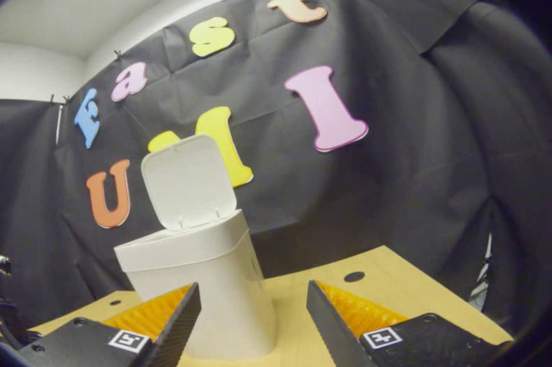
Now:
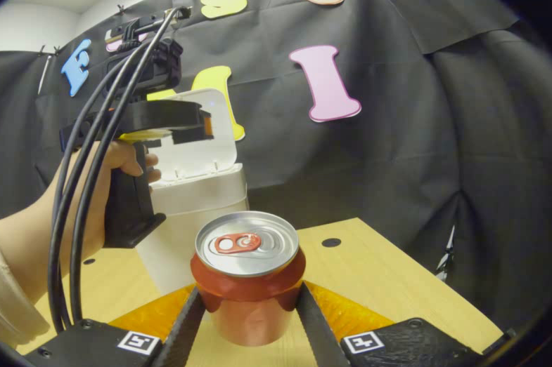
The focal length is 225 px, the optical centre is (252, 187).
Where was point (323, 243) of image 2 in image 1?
[346, 278]
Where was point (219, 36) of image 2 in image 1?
[214, 75]
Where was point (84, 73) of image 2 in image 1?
[96, 124]
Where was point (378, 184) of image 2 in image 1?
[402, 207]
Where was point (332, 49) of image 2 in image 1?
[326, 69]
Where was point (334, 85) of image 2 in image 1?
[335, 109]
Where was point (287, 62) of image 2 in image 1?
[285, 91]
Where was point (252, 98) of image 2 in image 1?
[255, 137]
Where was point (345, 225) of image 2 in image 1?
[370, 256]
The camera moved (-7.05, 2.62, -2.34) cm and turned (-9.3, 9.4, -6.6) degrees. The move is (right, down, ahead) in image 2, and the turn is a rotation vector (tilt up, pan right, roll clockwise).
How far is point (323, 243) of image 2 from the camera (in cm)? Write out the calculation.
Same point in image 1: (346, 278)
Lens distortion: too large to triangulate
Depth by eye ≈ 58.1 cm
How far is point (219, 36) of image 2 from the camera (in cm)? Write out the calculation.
Same point in image 1: (214, 75)
Lens distortion: too large to triangulate
Depth by eye ≈ 64.2 cm
